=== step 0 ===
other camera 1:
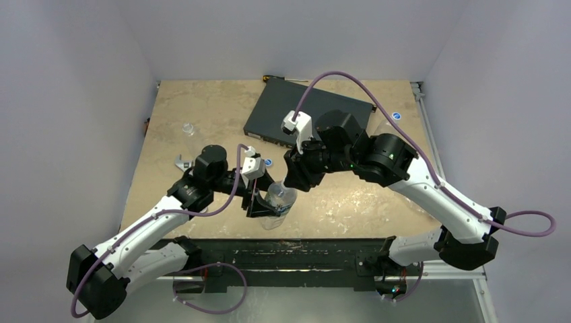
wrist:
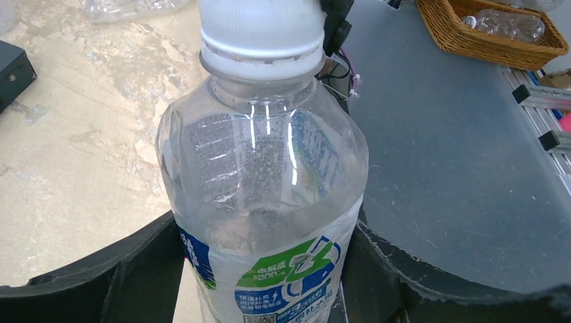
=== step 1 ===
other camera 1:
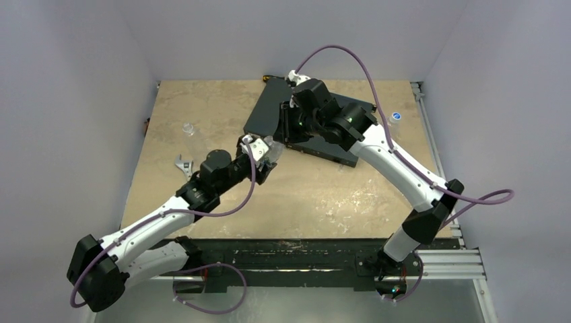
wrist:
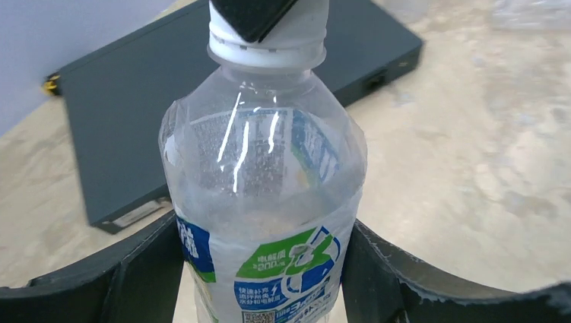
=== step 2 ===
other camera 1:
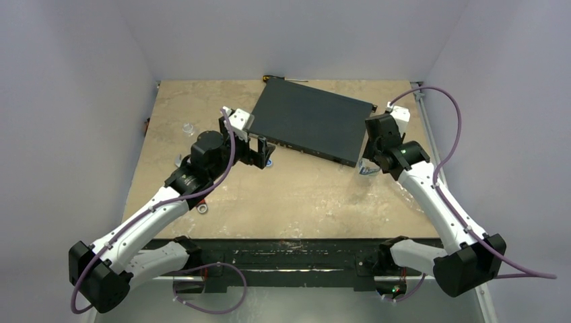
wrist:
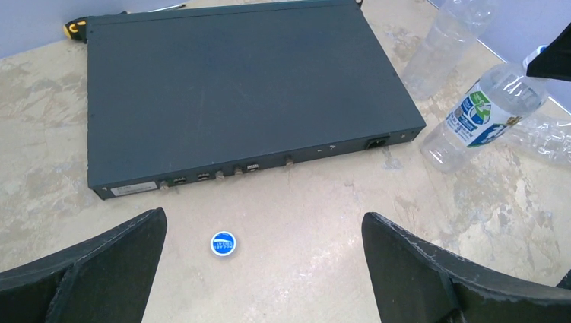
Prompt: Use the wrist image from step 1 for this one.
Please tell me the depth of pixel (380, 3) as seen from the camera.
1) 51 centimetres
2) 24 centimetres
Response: 1)

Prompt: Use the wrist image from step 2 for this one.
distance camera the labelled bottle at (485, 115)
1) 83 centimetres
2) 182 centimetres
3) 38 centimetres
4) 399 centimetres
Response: 3)

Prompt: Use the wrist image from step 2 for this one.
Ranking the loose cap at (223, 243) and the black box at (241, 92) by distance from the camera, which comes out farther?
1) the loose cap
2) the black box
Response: 2)

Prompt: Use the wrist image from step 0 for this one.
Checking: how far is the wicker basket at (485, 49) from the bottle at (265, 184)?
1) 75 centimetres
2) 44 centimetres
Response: 1)

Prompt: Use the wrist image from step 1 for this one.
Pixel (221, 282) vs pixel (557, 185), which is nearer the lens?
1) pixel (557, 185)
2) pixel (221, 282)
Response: 2)

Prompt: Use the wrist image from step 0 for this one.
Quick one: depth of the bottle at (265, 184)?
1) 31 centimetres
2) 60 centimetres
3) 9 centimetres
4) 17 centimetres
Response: 3)

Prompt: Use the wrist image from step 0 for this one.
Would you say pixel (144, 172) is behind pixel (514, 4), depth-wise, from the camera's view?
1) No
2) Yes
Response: 1)

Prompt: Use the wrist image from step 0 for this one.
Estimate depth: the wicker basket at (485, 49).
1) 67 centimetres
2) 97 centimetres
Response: 1)

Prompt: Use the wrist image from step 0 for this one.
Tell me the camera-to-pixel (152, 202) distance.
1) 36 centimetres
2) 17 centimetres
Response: 1)

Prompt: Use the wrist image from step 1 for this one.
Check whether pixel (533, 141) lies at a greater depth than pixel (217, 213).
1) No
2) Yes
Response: 2)

